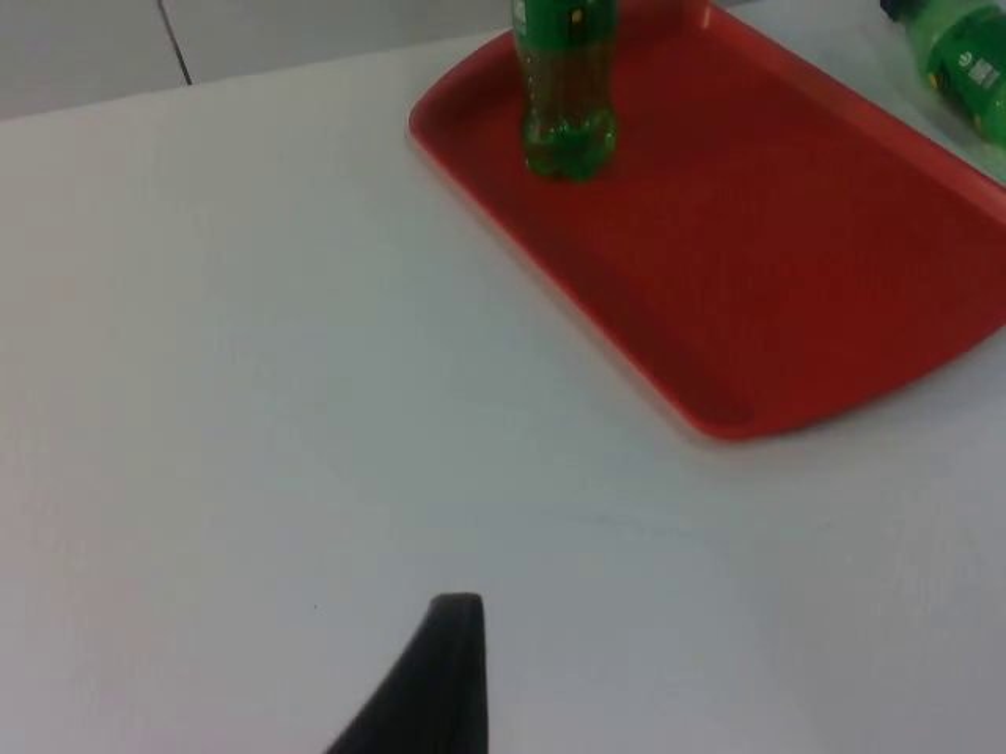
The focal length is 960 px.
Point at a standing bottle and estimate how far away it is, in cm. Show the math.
Location: (566, 95)
Opposite edges: (524, 90), (610, 90)
Apparent size = 610 - 524 = 86 px
Actual size ≈ 5.2 cm
Depth = focal length * actual size / apparent size = 960 * 5.2 / 86 = 58.0 cm
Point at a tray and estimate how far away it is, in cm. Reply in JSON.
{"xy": [786, 283], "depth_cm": 54.8}
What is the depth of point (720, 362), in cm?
51.4
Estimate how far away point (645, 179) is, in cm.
61.3
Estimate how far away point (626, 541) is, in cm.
45.1
